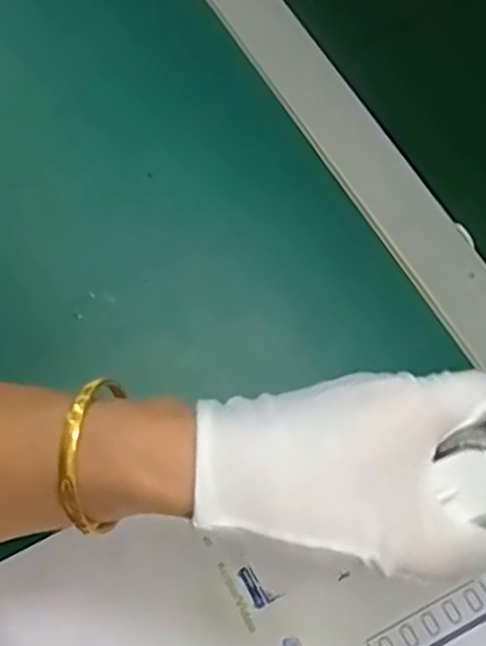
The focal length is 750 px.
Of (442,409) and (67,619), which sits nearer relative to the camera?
(442,409)

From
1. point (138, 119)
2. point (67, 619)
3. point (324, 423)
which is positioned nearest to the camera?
point (324, 423)

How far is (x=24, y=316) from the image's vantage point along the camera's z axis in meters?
0.649

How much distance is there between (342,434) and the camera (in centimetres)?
25.0

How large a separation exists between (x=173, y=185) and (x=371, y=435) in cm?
66.2

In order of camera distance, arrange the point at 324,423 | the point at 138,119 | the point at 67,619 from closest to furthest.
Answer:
1. the point at 324,423
2. the point at 67,619
3. the point at 138,119

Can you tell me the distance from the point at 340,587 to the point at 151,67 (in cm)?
60.8

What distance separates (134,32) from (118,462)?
0.615 metres

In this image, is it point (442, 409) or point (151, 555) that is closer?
point (442, 409)

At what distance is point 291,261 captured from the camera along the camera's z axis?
0.937 m

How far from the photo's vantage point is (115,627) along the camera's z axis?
0.355 metres

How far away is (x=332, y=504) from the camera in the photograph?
245mm

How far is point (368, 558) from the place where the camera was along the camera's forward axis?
0.241 meters

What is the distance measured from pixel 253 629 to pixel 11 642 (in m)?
0.117

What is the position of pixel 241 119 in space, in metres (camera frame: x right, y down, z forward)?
(-0.003, -0.228, 0.863)

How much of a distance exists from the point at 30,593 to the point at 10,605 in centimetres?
1.1

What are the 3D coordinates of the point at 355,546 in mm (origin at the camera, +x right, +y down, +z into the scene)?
(36, 73, 241)

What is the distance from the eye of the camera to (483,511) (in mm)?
254

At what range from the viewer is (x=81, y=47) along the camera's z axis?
75.0 cm

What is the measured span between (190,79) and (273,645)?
63.3 cm

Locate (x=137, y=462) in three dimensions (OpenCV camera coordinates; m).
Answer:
(-0.037, 0.049, 0.257)

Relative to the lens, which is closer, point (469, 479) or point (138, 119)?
point (469, 479)

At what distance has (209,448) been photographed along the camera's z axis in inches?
9.97
